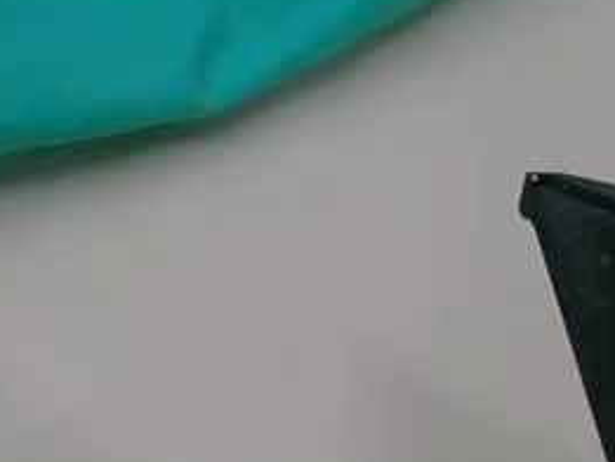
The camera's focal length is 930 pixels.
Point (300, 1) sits 21.2 cm from the camera.
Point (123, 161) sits 20.1 cm from the camera.
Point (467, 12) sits 23.8 cm from the camera.
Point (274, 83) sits 20.5 cm from the camera.
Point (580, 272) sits 10.1 cm from the camera.
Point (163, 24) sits 20.1 cm from the camera.
